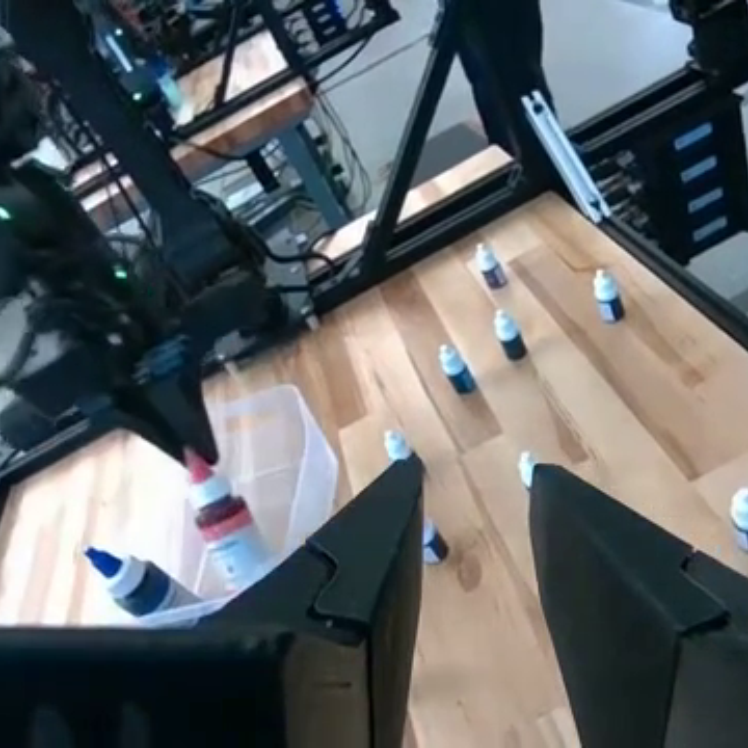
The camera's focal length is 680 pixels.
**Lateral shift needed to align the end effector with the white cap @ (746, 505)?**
right 16.9 cm

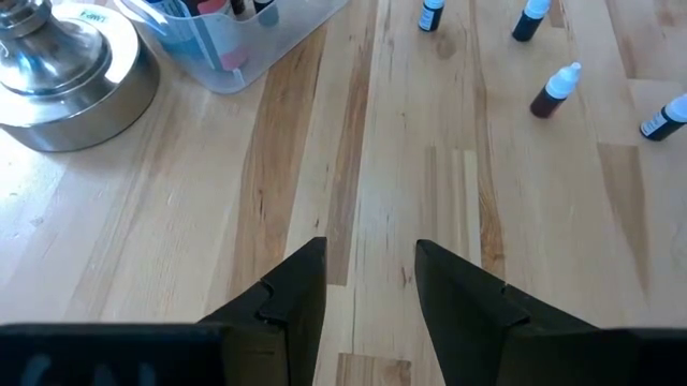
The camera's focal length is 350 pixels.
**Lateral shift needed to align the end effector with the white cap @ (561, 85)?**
right 14.9 cm

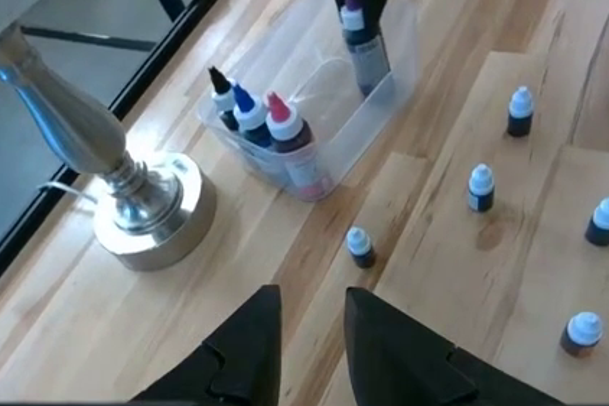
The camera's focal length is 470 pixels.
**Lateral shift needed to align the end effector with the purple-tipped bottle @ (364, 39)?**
right 6.9 cm

